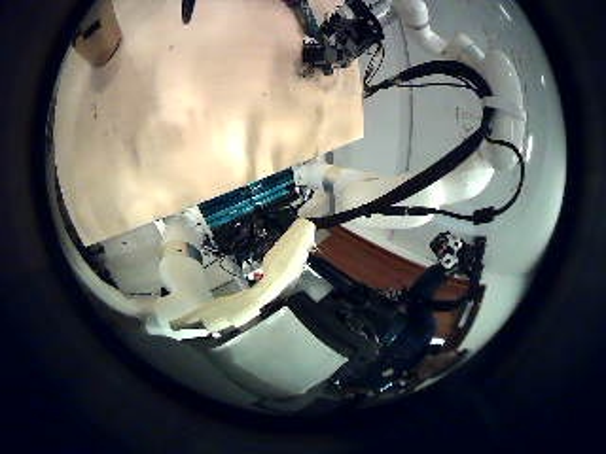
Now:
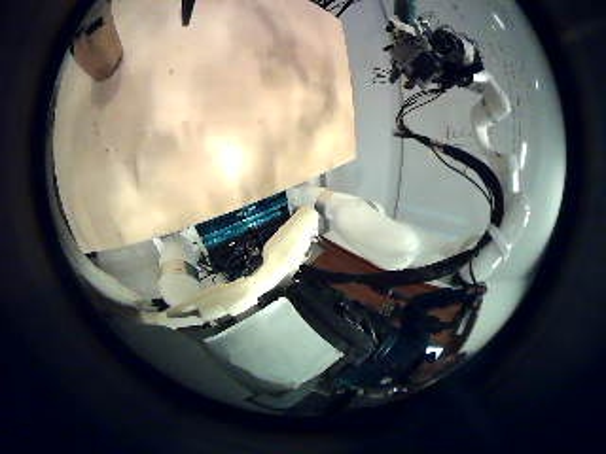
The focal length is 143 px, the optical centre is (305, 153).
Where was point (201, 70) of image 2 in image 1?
[200, 52]
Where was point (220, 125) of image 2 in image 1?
[221, 106]
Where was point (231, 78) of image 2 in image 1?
[231, 58]
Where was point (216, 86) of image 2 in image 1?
[216, 66]
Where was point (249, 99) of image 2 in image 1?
[249, 78]
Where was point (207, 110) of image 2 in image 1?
[207, 91]
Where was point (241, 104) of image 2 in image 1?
[242, 84]
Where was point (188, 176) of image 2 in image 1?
[190, 159]
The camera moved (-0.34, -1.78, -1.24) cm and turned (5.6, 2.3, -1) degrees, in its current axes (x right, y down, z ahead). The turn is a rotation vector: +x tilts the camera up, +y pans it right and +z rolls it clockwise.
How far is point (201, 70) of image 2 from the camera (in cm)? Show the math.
Match in image 1: (200, 52)
Lens distortion: too large to triangulate
Estimated depth ≈ 25.7 cm
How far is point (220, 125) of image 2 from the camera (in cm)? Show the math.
Match in image 1: (221, 106)
Lens distortion: too large to triangulate
Estimated depth ≈ 30.9 cm
